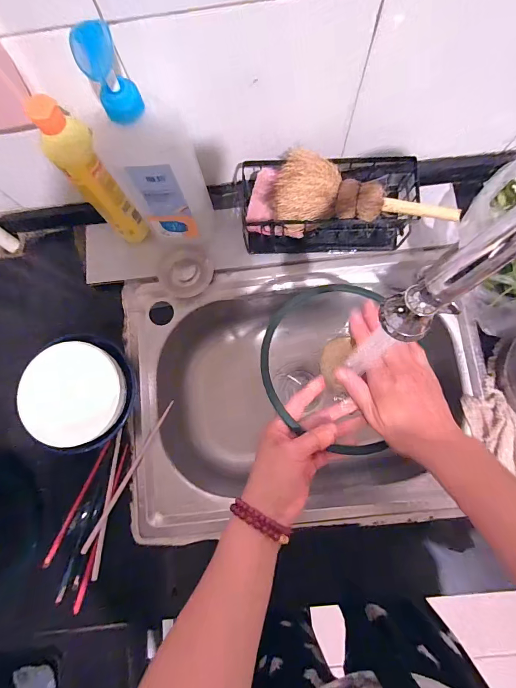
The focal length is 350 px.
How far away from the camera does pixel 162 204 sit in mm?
458

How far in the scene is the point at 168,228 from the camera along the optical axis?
0.517 meters

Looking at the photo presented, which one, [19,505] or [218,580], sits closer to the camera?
[218,580]

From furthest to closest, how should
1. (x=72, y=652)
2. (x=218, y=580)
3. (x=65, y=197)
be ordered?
(x=65, y=197)
(x=72, y=652)
(x=218, y=580)

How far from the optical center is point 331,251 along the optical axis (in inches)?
22.27

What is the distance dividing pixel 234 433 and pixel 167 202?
41.8cm

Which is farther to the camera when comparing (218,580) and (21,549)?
(21,549)

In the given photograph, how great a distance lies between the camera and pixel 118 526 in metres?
0.518

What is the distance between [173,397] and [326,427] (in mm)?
356

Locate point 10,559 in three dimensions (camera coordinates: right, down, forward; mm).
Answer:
(-347, 301, 485)

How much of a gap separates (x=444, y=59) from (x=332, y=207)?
0.279 meters

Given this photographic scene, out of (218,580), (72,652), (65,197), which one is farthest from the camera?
(65,197)

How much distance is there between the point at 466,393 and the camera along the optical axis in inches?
20.56

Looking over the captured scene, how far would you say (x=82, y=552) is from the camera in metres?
0.504

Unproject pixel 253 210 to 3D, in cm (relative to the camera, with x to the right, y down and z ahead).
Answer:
(-0.7, -19.7, 50.8)

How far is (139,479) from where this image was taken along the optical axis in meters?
0.524

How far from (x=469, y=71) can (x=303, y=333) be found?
0.455 m

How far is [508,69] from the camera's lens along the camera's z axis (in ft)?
1.519

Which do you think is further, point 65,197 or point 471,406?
point 65,197

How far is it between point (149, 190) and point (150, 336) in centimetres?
22.7

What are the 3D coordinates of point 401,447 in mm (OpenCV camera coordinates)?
(145, 105, 350)

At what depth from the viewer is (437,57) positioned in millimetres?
491

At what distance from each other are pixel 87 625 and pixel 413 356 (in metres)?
0.584
